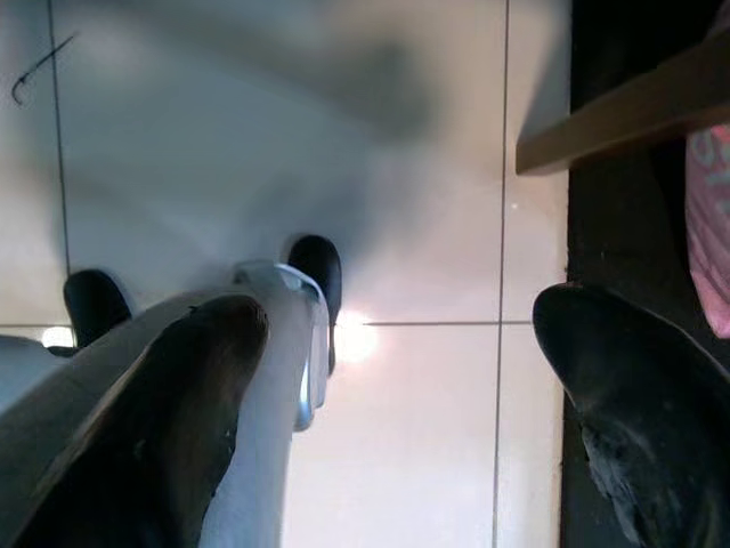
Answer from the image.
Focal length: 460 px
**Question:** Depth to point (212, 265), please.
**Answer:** about 584 mm

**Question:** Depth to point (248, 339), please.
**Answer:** about 95 mm

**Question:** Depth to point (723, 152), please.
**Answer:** about 409 mm

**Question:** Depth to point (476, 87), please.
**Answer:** about 570 mm

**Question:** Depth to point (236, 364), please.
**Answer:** about 88 mm

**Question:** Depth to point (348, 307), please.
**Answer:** about 604 mm

